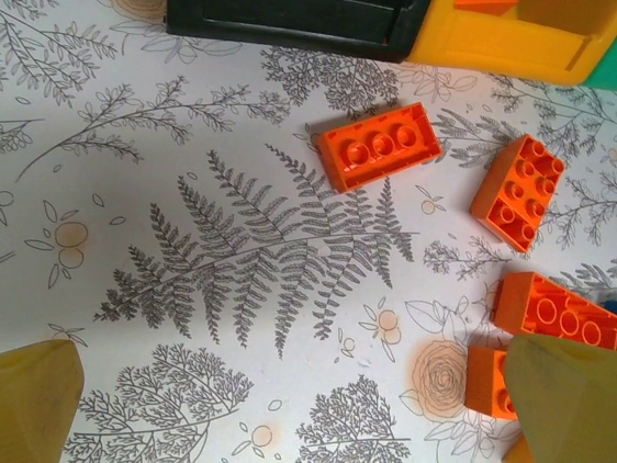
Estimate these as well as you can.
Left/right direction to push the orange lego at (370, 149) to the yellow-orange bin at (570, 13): right.
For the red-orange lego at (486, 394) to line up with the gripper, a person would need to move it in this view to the left.
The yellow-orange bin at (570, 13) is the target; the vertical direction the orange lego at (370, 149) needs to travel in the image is up.
